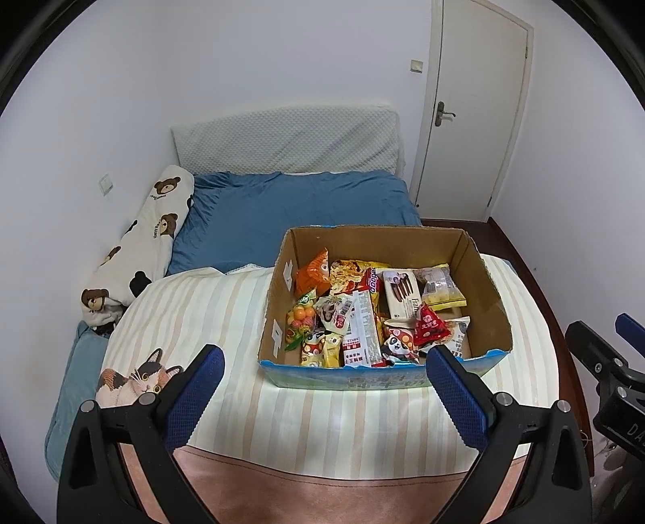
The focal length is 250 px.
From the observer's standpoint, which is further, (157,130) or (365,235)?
(157,130)

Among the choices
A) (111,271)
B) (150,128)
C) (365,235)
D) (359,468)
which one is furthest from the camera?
(150,128)

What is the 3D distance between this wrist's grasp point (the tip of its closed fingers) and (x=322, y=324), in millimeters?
251

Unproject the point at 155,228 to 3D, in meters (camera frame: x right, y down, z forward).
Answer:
(-0.831, -0.205, 1.006)

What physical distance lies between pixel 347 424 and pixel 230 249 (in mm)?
932

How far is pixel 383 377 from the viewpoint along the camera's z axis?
27.6cm

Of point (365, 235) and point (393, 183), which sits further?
point (393, 183)

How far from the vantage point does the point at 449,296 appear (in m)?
0.379

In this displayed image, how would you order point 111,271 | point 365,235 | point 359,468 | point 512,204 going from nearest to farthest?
1. point 359,468
2. point 365,235
3. point 111,271
4. point 512,204

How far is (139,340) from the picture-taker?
1.179 feet

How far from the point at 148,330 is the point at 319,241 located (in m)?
0.372

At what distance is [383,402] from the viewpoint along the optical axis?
0.315 meters

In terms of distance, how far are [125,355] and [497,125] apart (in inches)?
86.63

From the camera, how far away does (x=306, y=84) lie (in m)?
1.189

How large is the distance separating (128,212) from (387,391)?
1398 mm

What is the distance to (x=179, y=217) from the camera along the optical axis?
110.5 cm

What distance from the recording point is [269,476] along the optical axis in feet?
0.813

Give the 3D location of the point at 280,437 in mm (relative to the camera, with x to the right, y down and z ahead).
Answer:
(-62, 234, 288)

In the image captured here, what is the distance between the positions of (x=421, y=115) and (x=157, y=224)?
1681 millimetres

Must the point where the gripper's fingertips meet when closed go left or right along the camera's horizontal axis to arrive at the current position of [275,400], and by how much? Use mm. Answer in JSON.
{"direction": "left", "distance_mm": 72}

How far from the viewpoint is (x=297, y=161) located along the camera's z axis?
153.3cm

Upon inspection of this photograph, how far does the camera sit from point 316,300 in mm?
397

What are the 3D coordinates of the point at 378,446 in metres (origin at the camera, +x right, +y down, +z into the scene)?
(0.074, 0.242, 0.272)

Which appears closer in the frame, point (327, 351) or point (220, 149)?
point (327, 351)

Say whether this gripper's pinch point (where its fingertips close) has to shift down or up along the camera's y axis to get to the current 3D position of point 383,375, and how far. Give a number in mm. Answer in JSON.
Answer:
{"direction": "down", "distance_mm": 90}

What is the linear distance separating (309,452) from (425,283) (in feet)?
1.082

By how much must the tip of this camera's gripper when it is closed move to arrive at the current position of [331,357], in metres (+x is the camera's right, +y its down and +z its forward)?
(0.011, 0.086, 0.201)
